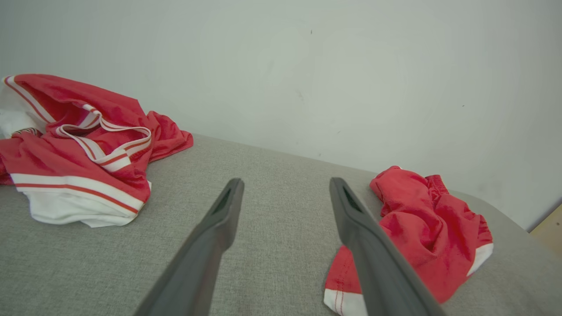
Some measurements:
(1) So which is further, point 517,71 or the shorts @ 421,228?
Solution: point 517,71
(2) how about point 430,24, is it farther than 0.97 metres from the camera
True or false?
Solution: false
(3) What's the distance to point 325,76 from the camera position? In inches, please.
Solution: around 24.6 inches
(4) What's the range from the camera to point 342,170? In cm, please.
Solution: around 43.8 centimetres
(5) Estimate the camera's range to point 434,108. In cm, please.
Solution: around 70.1 centimetres
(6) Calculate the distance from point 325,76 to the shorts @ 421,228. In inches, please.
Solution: around 20.2 inches
